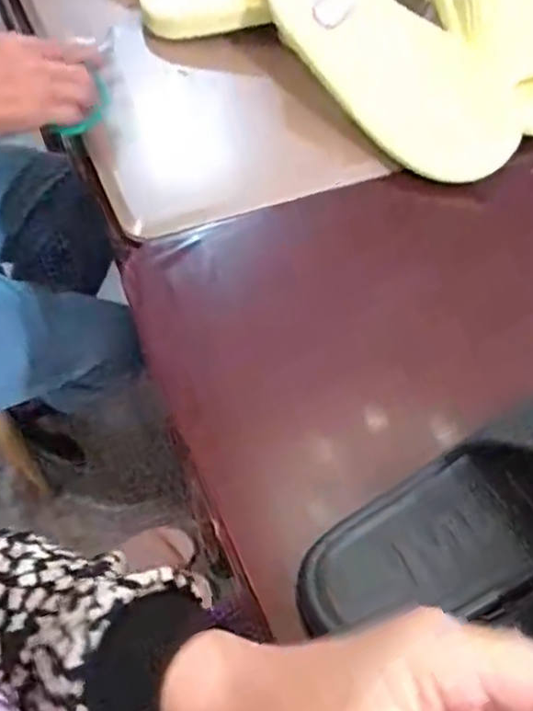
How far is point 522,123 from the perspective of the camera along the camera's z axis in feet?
1.909

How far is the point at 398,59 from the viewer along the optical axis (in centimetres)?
60.8

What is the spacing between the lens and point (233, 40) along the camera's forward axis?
694 mm

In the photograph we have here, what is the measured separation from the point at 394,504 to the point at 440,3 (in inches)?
20.67

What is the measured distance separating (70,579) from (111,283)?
814 millimetres

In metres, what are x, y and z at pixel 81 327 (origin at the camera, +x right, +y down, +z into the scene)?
(-0.245, -0.034, 0.906)

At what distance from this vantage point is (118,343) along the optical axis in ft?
3.031

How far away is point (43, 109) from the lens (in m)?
0.543

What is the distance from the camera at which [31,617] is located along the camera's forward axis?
0.934ft

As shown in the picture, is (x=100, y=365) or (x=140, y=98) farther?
(x=100, y=365)

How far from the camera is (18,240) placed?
38.32 inches

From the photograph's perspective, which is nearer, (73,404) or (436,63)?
(436,63)

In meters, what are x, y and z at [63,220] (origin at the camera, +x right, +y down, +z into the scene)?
(-0.282, -0.187, 0.970)

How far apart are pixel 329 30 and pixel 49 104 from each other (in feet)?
0.853

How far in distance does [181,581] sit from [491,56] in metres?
0.543

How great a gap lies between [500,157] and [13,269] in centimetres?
72.1

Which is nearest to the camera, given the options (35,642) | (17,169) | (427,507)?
(35,642)

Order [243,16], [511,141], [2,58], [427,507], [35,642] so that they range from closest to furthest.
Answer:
[35,642], [427,507], [2,58], [511,141], [243,16]

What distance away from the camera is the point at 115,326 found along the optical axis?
915mm

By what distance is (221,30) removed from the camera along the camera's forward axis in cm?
69.4

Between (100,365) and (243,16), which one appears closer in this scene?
(243,16)

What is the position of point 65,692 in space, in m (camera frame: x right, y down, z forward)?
(-0.078, 0.131, 0.252)

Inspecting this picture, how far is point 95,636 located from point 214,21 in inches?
24.34
